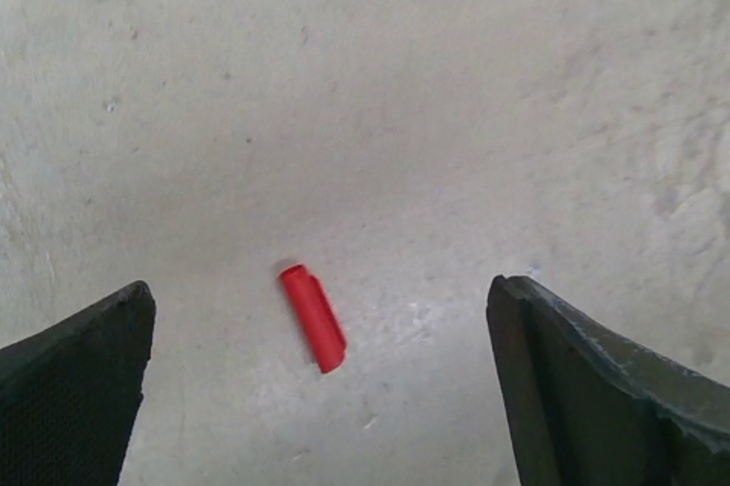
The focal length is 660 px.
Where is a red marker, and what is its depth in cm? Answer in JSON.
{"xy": [302, 287], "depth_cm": 25.0}
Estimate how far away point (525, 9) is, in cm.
29.0
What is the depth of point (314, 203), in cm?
26.0
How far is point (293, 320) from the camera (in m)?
0.26
